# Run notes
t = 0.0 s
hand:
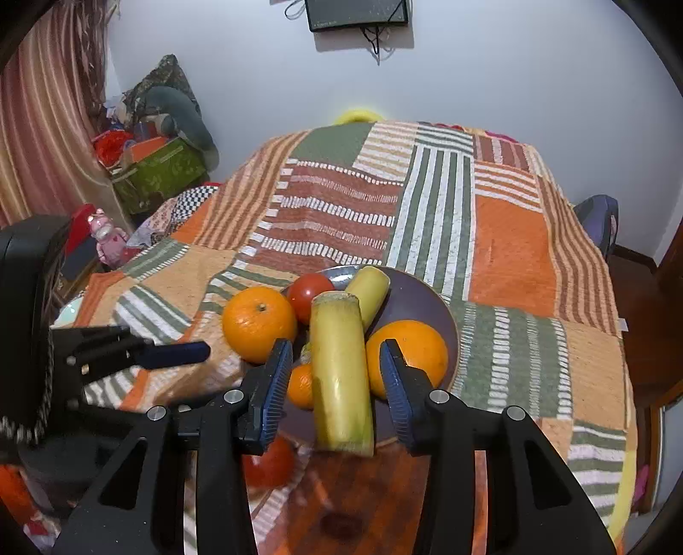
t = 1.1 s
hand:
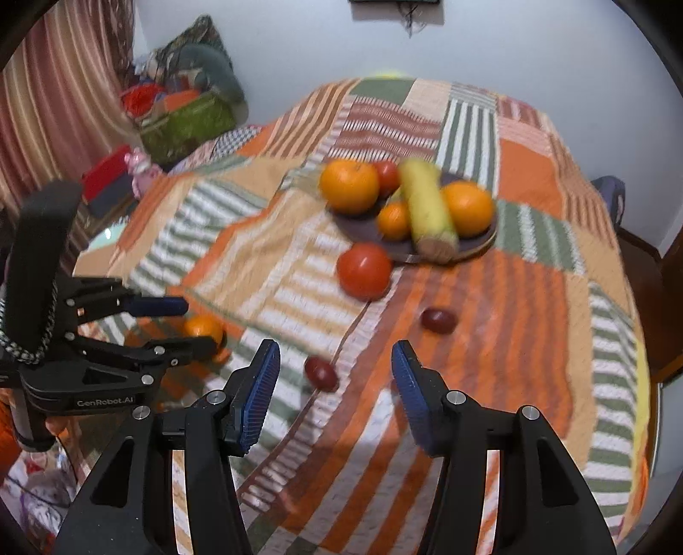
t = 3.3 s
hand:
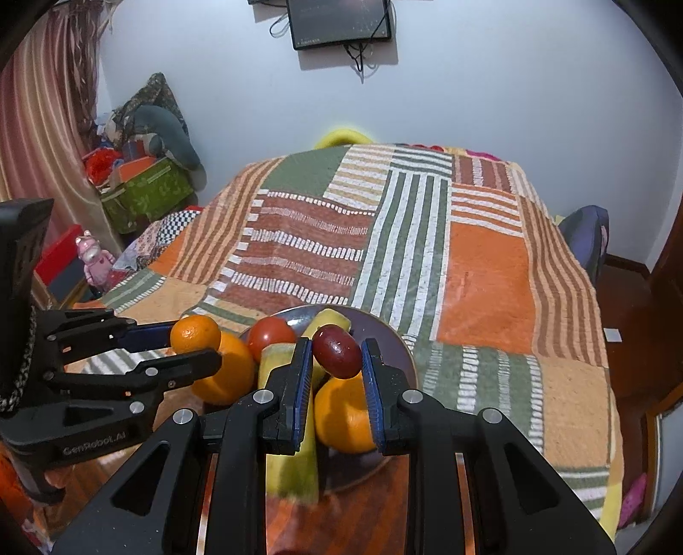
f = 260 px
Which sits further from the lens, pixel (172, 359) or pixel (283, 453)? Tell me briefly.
pixel (172, 359)
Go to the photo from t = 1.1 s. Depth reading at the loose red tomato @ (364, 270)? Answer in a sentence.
I'd say 200 mm.
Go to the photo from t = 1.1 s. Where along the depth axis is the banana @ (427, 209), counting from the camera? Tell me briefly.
204 mm from the camera.
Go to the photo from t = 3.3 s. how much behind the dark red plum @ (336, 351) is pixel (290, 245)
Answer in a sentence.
My estimate is 241 mm.
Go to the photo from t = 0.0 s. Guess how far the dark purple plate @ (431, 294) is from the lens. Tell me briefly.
Close to 240 mm.
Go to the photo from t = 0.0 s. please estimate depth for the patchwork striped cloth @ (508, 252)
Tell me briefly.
Looks like 268 mm.
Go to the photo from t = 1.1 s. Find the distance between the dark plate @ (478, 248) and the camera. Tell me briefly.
Somewhere near 216 mm.
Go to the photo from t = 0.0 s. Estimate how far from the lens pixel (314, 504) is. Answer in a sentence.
Its depth is about 136 mm.
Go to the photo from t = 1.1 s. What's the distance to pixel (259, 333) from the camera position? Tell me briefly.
203 mm.
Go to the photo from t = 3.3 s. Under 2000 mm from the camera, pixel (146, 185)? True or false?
true
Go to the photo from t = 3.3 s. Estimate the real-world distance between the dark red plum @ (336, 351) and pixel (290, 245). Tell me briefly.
Estimated: 261 mm.
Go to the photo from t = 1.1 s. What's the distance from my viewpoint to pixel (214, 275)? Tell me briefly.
261 mm or so.
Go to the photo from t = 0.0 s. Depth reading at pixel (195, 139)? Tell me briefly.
Close to 1167 mm.
